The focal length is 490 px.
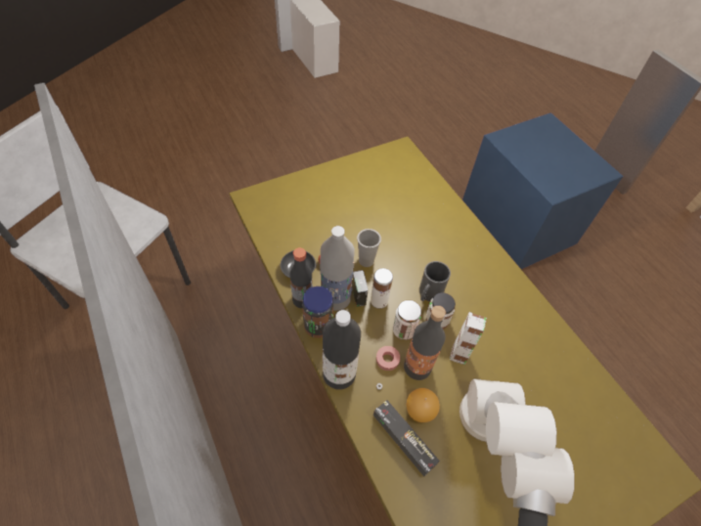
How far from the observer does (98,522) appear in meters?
1.766

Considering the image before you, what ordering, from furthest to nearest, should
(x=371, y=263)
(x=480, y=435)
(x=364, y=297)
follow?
1. (x=371, y=263)
2. (x=364, y=297)
3. (x=480, y=435)

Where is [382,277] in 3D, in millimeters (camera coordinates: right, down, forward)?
(88, 39, 1331)

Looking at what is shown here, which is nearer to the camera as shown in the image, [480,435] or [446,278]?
[480,435]

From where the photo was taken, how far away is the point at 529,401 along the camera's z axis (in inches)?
50.65

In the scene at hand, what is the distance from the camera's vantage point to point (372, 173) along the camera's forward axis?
1.749 meters

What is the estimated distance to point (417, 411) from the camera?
1.193 meters

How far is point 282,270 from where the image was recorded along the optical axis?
1.457m

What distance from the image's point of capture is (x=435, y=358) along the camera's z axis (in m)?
1.211

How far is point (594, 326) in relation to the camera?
2314 mm

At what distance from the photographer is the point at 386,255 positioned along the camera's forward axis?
154.0 centimetres

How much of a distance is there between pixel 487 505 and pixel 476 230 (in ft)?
2.722

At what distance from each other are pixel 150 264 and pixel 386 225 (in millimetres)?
1361

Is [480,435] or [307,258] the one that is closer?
[480,435]

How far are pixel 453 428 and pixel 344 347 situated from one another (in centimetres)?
38.5

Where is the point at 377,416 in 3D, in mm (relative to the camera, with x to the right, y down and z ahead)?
(68, 382, 1221)

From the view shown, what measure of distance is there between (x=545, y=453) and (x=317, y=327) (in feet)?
2.025

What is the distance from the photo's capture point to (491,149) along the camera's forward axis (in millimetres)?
2294

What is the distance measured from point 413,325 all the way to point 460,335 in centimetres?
13.1

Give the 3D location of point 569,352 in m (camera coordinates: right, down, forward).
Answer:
(0.616, 0.252, 1.373)

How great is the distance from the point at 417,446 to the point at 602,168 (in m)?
1.669

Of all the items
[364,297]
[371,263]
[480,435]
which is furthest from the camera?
[371,263]
